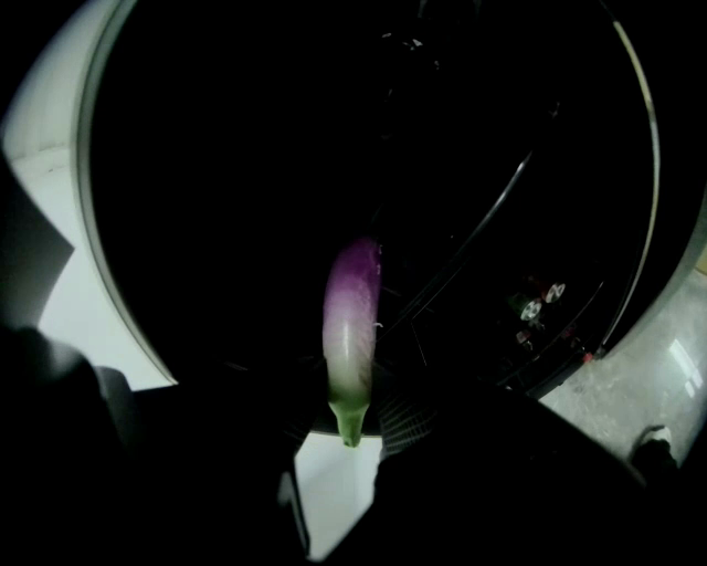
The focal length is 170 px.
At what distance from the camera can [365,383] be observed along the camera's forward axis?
9.1 centimetres
